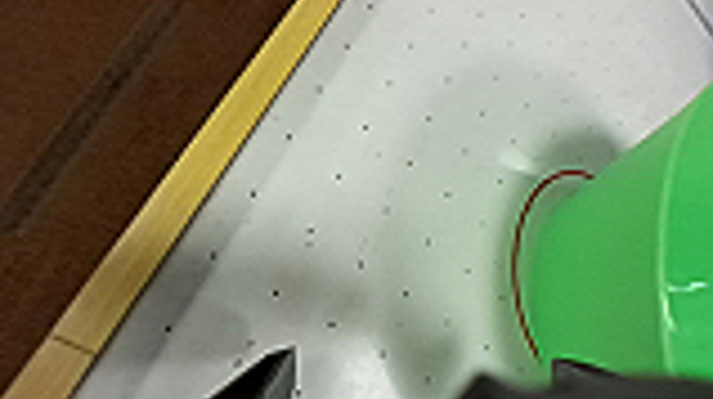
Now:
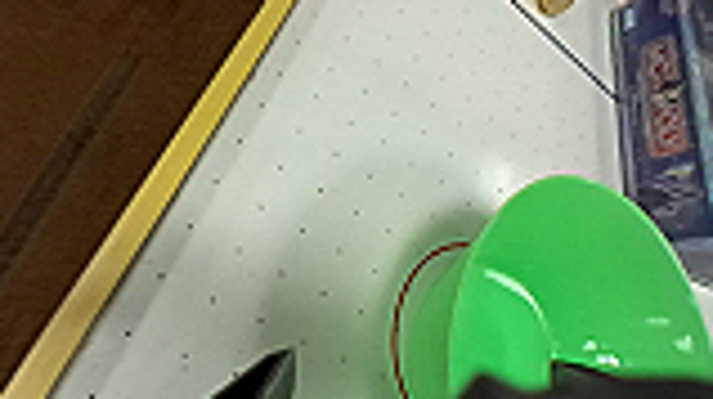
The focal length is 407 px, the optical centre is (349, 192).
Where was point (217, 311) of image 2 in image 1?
[344, 197]
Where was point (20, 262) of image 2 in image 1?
[50, 195]
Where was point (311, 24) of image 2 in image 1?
out of view
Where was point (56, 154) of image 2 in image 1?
[92, 91]
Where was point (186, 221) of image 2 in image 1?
[315, 89]
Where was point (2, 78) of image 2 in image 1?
[44, 6]
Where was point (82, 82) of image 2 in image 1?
[124, 20]
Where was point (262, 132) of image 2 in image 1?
[395, 8]
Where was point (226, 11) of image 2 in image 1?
out of view
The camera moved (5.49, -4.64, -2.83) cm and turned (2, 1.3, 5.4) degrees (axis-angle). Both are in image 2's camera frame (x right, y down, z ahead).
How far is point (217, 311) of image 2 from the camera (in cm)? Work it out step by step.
In image 1: (344, 197)
Lens distortion: small
Without the rotation = (344, 197) rotated by (-2, -1.3, -5.4) degrees = (336, 212)
Parallax in x = 336 - 217 = 119 px
Pixels from centre = 336 - 349 = -13 px
Depth = (focal length * move right - pixels from centre * move ahead) / parallax = (407 * 5.49 - (-13) * (-2.83)) / 119 = (2234.43 - 36.79) / 119 = 2197.64 / 119 = 18.5 cm
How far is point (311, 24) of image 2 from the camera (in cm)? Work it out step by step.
In image 1: out of view, so can't triangulate
Estimated depth: about 24.6 cm
